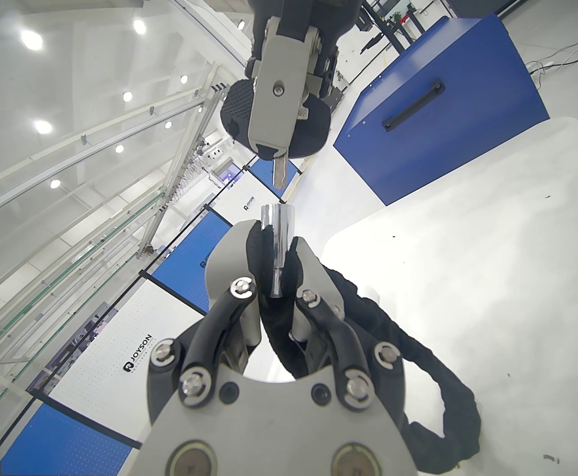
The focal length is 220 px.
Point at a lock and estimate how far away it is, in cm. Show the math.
Position in the image: (275, 221)
Endpoints: (277, 203), (277, 297)
Span in the image = 297 - 203 = 94 px
Actual span: about 4.9 cm
Depth = focal length * actual span / span in the image = 220 * 4.9 / 94 = 11.5 cm
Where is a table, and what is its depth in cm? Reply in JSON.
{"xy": [451, 271], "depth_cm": 33.0}
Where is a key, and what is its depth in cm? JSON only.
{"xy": [279, 174], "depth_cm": 12.3}
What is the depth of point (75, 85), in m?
2.879
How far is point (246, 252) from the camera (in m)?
0.101
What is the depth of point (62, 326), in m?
4.226
